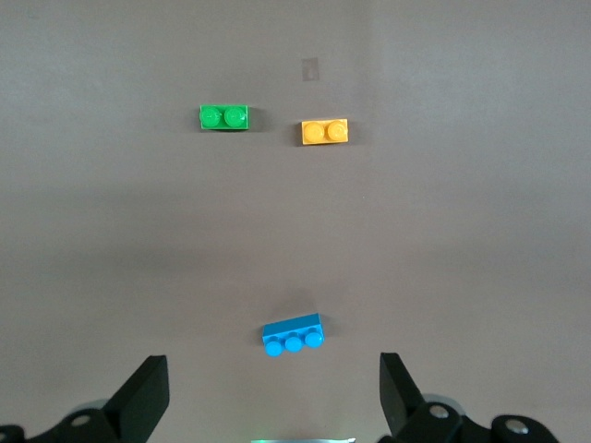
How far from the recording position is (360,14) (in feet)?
1.611

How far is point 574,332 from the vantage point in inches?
24.84

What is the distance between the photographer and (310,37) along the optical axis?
496 mm

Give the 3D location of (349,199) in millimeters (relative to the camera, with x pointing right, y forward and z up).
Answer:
(79, 555, 40)

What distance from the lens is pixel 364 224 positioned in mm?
565

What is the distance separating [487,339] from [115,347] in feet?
2.101

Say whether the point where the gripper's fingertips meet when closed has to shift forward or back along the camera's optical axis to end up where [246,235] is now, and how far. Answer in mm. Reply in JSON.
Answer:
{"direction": "forward", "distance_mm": 397}

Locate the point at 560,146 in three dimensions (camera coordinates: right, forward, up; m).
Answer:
(0.405, 0.549, 0.123)

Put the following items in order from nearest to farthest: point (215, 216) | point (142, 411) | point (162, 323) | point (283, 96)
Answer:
point (142, 411) < point (283, 96) < point (215, 216) < point (162, 323)

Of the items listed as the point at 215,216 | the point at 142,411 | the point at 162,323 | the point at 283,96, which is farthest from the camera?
the point at 162,323

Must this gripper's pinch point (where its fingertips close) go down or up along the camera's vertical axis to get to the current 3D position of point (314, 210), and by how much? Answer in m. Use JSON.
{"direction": "up", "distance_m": 0.085}

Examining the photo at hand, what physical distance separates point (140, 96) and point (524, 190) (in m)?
0.600

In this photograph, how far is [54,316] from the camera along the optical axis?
0.578 m

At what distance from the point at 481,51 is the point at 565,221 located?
0.308 m

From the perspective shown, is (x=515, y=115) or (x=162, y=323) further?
(x=162, y=323)

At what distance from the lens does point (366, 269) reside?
0.583 meters

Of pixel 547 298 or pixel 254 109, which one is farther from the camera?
pixel 547 298

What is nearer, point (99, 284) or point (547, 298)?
point (99, 284)

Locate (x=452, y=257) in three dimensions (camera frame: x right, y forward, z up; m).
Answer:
(0.254, 0.585, -0.052)

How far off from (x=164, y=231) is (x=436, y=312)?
46.7 centimetres

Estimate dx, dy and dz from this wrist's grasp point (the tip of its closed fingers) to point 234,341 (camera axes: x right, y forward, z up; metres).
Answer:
(-0.098, 0.440, -0.133)

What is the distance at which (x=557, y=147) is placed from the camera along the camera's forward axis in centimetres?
54.9

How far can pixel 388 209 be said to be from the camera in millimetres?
561

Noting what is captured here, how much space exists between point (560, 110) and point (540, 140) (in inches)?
2.00

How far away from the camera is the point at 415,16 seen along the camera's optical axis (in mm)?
495

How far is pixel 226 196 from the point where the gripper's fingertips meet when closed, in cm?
40.7

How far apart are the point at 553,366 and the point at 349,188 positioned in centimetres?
50.8
